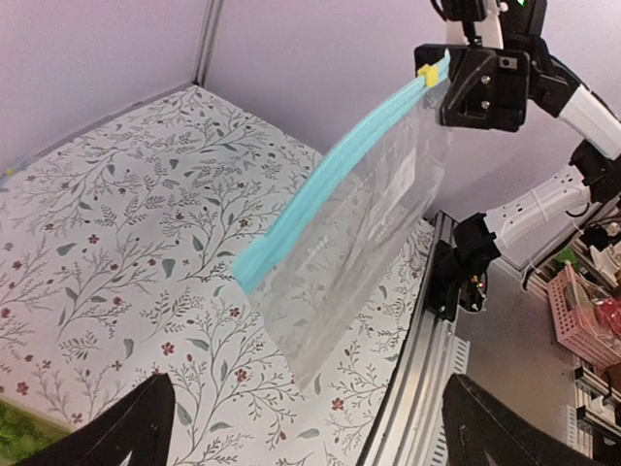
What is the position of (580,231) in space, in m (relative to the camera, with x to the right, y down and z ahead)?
(0.644, 0.007, 0.597)

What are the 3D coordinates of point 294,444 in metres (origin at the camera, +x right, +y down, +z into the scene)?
(-0.016, 0.258, 0.339)

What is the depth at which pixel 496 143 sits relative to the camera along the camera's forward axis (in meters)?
0.630

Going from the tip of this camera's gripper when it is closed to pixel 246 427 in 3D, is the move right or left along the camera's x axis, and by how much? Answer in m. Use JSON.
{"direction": "left", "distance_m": 0.071}

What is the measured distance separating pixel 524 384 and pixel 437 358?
0.767ft

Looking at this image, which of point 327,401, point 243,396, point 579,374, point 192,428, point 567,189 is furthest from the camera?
point 579,374

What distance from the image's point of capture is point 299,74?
0.731 m

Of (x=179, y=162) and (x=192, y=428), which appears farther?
(x=179, y=162)

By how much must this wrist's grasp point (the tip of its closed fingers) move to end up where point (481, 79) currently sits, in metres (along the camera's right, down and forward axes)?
(0.134, -0.167, 0.120)

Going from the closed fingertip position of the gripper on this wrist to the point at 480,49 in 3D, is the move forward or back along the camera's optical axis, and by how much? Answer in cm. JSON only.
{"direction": "forward", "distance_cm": 12.4}

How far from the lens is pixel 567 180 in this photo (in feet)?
1.392

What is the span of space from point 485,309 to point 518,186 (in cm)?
29.5

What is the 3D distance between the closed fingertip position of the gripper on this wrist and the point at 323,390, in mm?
344

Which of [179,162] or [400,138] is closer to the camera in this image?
[400,138]

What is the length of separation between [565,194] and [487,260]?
0.578ft

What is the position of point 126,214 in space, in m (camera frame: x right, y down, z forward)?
(-0.283, -0.023, 0.466)

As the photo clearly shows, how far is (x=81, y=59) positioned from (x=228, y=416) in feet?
2.098

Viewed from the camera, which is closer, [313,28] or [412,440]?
[412,440]

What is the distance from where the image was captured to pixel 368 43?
623 mm

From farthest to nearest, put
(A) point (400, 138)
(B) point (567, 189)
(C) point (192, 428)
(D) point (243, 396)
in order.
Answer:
(B) point (567, 189) → (D) point (243, 396) → (C) point (192, 428) → (A) point (400, 138)

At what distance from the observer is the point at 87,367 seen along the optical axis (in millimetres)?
307

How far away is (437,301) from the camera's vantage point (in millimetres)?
553

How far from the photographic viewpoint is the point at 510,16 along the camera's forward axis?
230 millimetres

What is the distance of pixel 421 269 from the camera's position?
0.614 meters

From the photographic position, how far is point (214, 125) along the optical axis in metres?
0.691

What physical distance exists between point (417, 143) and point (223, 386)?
0.341 m

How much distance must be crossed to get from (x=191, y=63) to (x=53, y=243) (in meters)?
0.612
